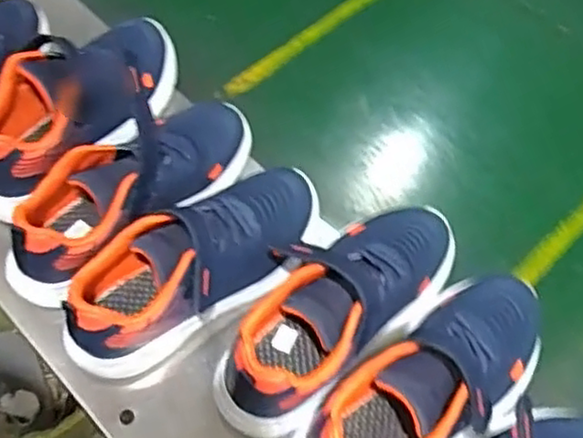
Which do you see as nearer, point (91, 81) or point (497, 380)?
point (497, 380)

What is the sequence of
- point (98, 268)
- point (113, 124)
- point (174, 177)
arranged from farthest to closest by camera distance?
point (113, 124) → point (174, 177) → point (98, 268)

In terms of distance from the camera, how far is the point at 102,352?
51.2 cm

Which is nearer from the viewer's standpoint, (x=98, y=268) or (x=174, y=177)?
(x=98, y=268)

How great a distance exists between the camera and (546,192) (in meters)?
0.70

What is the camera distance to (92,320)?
0.49m

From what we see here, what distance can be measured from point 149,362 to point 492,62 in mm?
503

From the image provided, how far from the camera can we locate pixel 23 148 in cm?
55.3

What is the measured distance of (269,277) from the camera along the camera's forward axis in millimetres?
593

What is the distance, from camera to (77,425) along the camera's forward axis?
0.98 meters

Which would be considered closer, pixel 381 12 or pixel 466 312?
pixel 466 312

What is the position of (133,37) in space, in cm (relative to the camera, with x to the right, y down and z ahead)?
(-15.9, -18.2, 67.6)

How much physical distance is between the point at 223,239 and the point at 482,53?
412mm

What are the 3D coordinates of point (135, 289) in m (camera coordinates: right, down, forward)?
(-0.132, 0.060, 0.574)

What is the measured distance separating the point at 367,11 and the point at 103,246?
0.45 m

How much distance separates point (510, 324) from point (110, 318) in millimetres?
310

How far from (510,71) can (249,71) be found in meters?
0.29

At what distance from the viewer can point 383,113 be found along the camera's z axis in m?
0.73

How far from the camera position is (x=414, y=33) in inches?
31.01

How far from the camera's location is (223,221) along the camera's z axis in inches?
22.29

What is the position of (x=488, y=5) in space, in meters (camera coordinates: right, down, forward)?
(0.236, -0.257, 0.831)

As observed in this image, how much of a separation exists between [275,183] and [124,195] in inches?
5.56

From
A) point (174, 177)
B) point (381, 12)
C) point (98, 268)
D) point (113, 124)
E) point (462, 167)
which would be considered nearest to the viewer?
point (98, 268)
